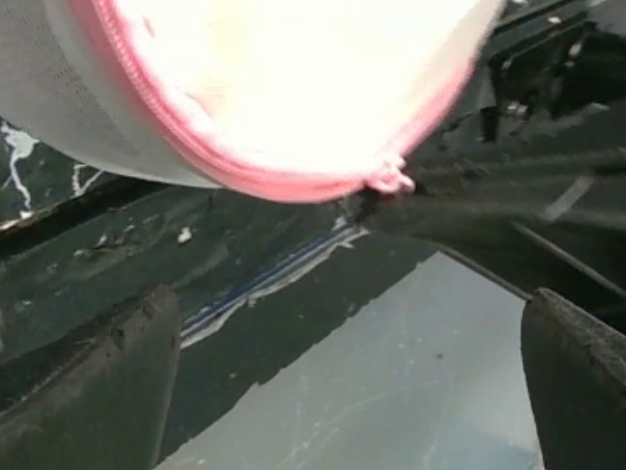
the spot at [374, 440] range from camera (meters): 0.458
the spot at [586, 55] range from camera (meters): 0.452
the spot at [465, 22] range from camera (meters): 0.176
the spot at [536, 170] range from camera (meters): 0.173
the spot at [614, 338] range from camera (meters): 0.109
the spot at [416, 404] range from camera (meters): 0.488
